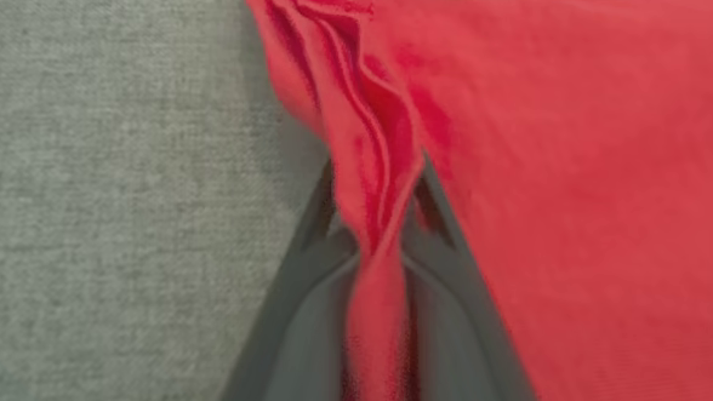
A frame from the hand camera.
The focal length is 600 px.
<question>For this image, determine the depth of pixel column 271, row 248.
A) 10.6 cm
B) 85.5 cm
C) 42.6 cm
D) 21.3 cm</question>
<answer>A)</answer>
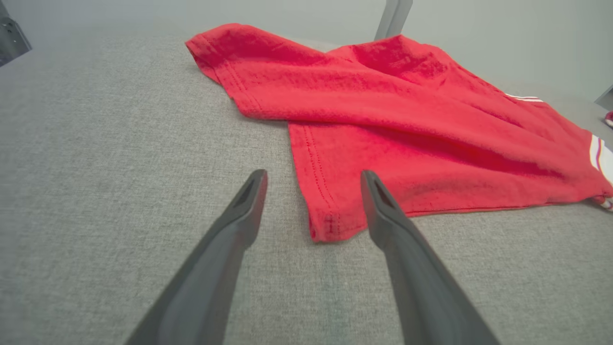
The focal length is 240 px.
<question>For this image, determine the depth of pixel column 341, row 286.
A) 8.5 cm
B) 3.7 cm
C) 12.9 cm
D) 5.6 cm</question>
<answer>C)</answer>
